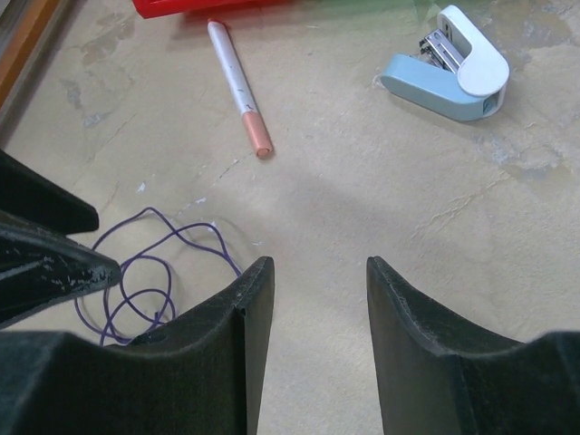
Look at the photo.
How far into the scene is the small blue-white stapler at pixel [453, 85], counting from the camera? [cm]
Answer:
21.3
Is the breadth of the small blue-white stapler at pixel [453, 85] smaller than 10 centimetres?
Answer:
Yes.
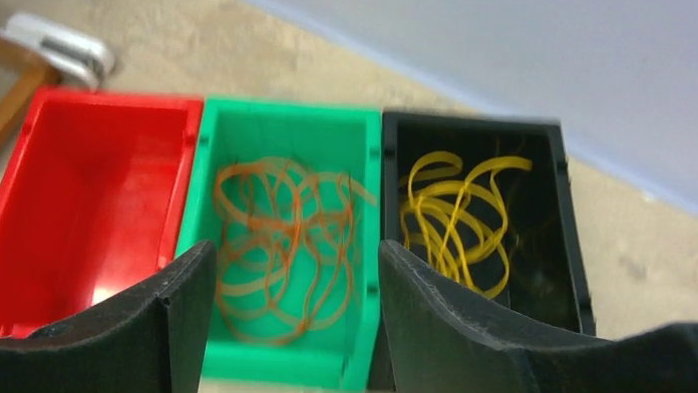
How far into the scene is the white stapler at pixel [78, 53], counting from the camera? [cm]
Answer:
38.1
